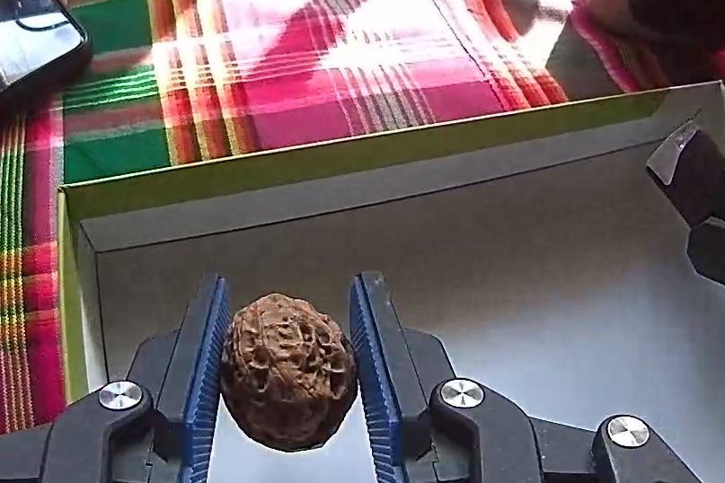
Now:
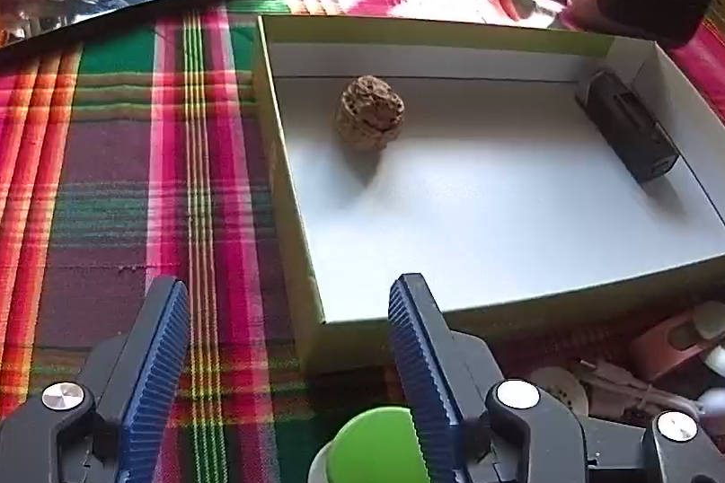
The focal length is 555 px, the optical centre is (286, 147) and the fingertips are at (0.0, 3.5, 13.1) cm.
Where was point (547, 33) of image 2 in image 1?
[570, 105]
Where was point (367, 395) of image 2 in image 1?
out of view
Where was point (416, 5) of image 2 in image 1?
[359, 44]
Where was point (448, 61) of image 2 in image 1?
[406, 177]
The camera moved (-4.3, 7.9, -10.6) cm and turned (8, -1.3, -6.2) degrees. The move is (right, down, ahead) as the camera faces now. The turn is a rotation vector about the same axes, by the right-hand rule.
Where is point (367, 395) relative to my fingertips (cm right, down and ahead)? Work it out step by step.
Same point in image 1: out of view, so can't triangulate
Depth by eye ~ 16.1 cm
Right of the camera ~ 2.6 cm
Down from the camera ~ 7.8 cm
Offset = (right, down, depth) - fingertips = (2.6, 7.8, 16.1) - (0.0, 3.5, 13.1) = (2.6, 4.3, 3.0) cm
Between the fingers? no
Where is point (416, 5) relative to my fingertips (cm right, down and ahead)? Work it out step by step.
Same point in image 1: (359, 44)
Lens distortion: small
Corrected for the turn = (359, 44) rotated by (-8, 1.3, 6.2) degrees = (377, 131)
Shift in y = 131 - 5 = 126 px
Pixels from centre = 131 - 147 = -16 px
Depth = (focal length * move down - pixels from centre * move ahead) / shift = (555 * 7.9 - (-16) * (-10.6)) / 126 = (4384.5 - 169.6) / 126 = 4214.9 / 126 = 33.5 cm
Right of the camera ~ 8.2 cm
Down from the camera ~ -8.9 cm
Offset = (right, down, depth) - fingertips = (8.2, -8.9, 33.5) - (0.0, 3.5, 13.1) = (8.2, -12.4, 20.4) cm
Between the fingers? no
